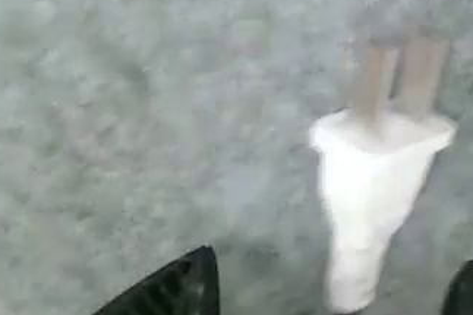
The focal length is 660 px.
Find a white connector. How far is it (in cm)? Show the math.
Location: (377, 147)
Edges: (310, 137), (419, 191)
Size in pixels = sqrt((419 - 310)**2 + (191 - 137)**2) = 122 px
Actual size ~ 2.2 cm
Distance = focal length * actual size / size in pixels = 660 * 2.2 / 122 = 11.9 cm
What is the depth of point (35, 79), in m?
0.110
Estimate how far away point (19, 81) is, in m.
0.110
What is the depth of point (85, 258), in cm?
12.6
